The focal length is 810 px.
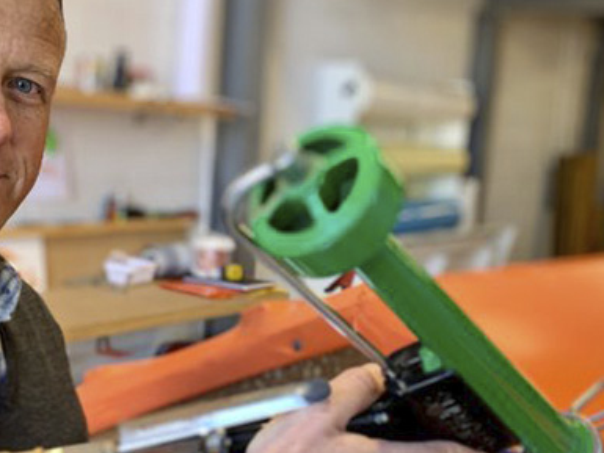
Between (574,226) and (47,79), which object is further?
(574,226)

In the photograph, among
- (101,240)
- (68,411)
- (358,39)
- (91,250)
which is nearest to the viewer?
(68,411)

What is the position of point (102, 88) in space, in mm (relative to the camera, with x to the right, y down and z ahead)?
(-683, -472, 2774)

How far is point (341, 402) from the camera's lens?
0.53 meters

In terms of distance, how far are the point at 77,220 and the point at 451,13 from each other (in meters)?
4.45

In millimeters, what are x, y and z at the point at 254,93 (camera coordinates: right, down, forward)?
(-205, -580, 3529)

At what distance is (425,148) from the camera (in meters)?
4.87

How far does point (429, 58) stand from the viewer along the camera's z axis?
5265 millimetres

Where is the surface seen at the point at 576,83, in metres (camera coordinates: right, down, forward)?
(2.53, -1.31, 7.48)

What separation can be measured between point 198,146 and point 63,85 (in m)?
0.92

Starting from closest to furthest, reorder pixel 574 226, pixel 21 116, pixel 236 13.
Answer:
pixel 21 116, pixel 236 13, pixel 574 226

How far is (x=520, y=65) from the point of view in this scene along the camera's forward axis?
21.4ft

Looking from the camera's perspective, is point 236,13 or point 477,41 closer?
point 236,13

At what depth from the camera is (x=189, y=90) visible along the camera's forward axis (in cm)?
319

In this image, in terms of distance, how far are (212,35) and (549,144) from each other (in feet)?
15.7

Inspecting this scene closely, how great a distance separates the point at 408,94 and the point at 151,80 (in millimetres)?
1838

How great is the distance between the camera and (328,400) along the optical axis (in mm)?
528

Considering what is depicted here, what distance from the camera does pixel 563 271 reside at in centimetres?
169

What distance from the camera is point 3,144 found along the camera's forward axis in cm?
51

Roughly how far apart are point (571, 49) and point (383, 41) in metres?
3.23

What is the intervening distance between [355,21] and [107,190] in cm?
227

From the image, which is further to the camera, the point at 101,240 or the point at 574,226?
the point at 574,226

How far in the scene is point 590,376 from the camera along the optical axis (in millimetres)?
1265
